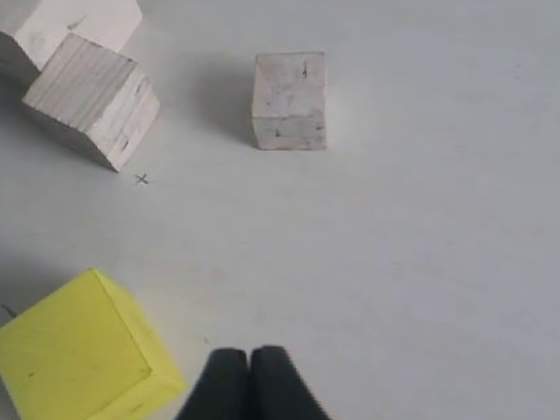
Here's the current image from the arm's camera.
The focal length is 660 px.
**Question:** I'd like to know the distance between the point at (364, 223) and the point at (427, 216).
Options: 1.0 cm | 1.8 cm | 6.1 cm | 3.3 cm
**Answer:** 3.3 cm

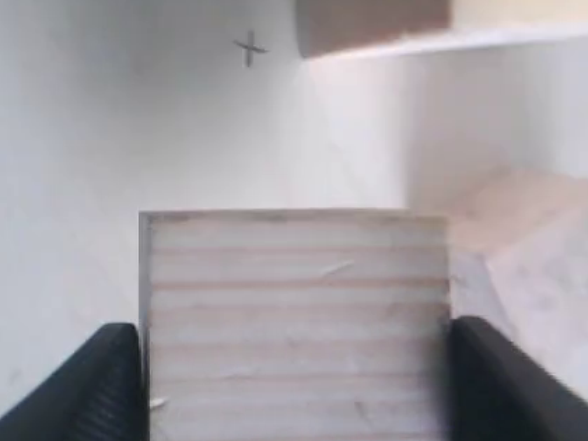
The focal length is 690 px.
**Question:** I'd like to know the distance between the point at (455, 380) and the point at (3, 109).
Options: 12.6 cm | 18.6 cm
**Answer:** 12.6 cm

